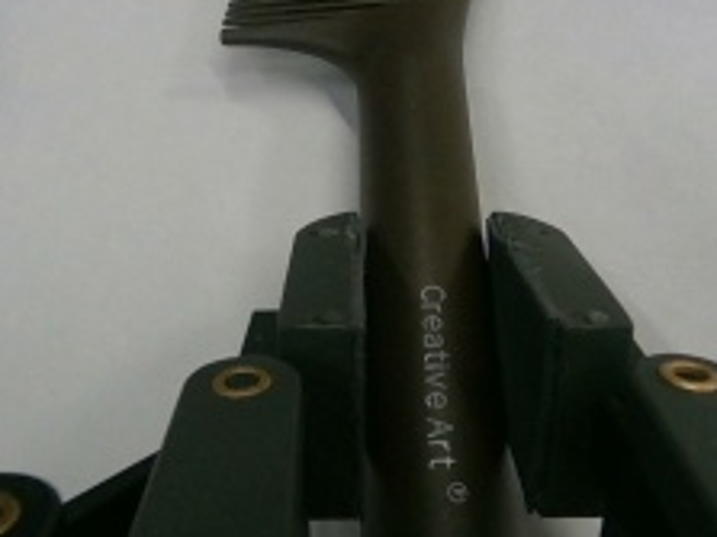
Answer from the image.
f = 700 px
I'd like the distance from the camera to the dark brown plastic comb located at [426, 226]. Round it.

9 cm

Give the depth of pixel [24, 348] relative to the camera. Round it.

11 cm

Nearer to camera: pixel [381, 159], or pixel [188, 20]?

pixel [381, 159]

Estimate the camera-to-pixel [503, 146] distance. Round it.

13 cm

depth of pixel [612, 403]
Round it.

7 cm

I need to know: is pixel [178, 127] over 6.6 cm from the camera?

yes

